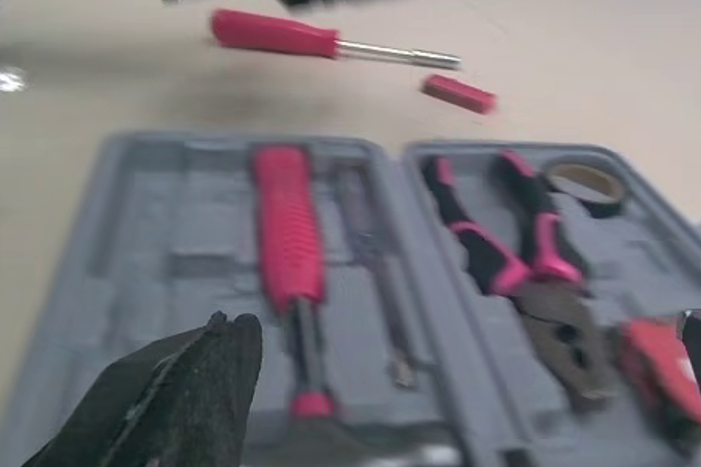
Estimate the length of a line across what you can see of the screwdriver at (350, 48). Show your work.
Physical span ≈ 17.5 cm
Edge pixels: (212, 25), (458, 66)
Apparent span = √((458 - 212)² + (66 - 25)²) = 249 px
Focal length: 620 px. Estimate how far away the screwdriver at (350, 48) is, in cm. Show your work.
Depth = focal length × physical span / apparent span = 620 × 17.5 / 249 = 43.6 cm
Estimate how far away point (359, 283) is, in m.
0.218
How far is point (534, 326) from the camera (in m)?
0.214
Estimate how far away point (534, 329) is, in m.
0.212
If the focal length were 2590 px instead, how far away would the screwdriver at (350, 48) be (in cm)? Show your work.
Depth = focal length × physical span / apparent span = 2590 × 17.5 / 249 = 182.0 cm
